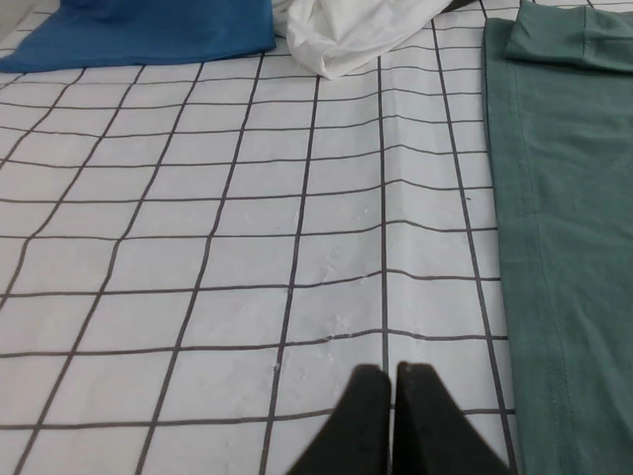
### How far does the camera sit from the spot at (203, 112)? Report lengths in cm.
49.1 cm

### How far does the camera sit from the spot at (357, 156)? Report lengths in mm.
425 mm

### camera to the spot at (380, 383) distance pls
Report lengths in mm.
105 mm

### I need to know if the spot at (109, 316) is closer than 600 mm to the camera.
Yes

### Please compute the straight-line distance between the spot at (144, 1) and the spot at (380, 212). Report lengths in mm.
361 mm

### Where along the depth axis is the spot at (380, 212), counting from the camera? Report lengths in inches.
14.6 in

